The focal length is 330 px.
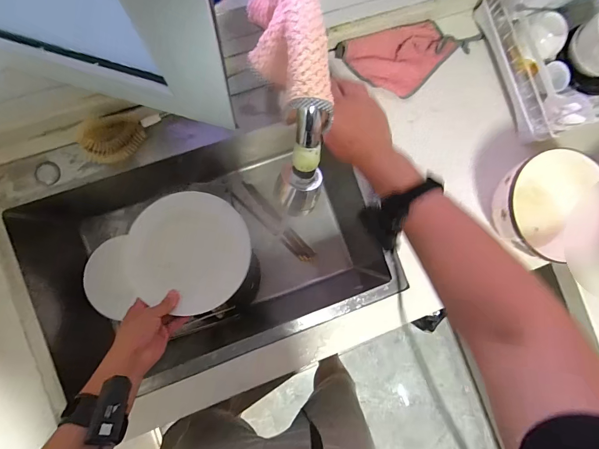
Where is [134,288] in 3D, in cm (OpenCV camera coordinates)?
(-29.1, 11.3, 59.0)

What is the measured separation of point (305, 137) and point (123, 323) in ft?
1.38

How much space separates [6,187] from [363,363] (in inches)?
52.73

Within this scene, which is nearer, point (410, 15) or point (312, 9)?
point (312, 9)

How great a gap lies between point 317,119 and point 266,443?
61.4 centimetres

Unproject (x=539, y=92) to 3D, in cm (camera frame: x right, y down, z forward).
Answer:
(44.3, -24.4, 61.9)

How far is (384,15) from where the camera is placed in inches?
24.20

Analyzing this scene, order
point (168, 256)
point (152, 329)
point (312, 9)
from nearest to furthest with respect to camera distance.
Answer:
point (312, 9), point (152, 329), point (168, 256)

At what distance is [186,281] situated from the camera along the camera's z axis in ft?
1.91

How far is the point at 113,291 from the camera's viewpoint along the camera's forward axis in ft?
2.06

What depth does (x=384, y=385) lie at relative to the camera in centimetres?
142.3

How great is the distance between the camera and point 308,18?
27.1 cm

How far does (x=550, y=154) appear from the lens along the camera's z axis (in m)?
0.64

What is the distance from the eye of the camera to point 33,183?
0.58 m

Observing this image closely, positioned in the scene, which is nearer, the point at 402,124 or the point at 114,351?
the point at 114,351

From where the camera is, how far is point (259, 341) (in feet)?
1.92

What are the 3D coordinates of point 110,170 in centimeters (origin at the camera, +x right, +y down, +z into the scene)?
(-33.4, -9.5, 59.2)

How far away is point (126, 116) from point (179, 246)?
236 millimetres

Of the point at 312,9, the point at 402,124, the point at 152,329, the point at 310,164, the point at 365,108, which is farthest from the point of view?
the point at 402,124

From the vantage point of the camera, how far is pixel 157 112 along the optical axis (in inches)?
22.89

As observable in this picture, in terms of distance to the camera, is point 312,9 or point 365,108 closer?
point 312,9

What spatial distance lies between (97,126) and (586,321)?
996 millimetres

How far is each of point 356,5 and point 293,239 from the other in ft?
1.61
